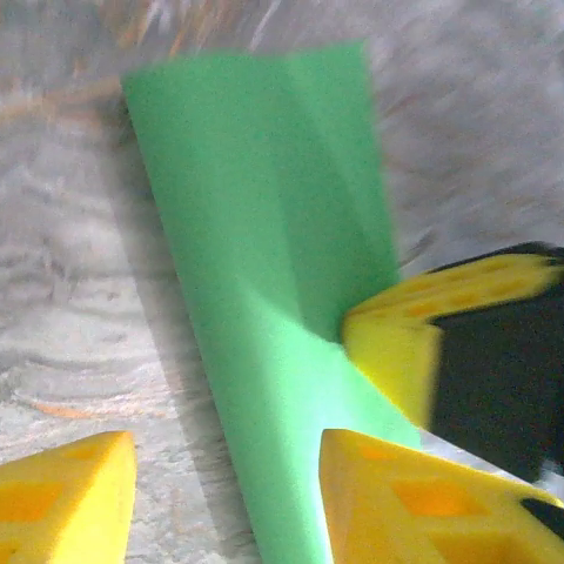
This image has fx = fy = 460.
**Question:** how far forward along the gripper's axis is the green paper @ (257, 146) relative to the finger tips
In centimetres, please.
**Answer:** 7.2 cm

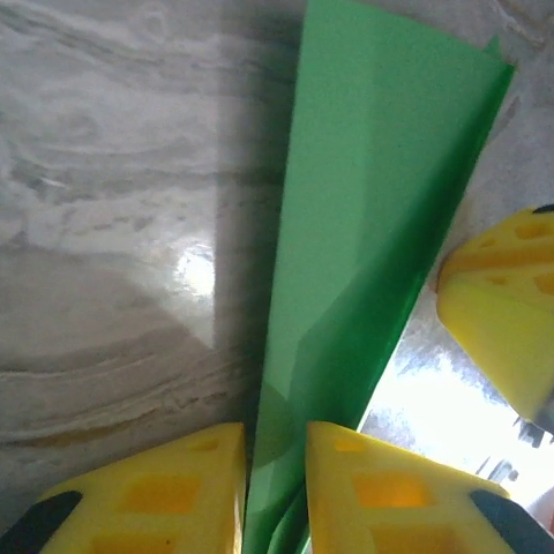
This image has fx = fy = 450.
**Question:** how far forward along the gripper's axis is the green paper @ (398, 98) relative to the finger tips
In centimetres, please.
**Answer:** 3.1 cm

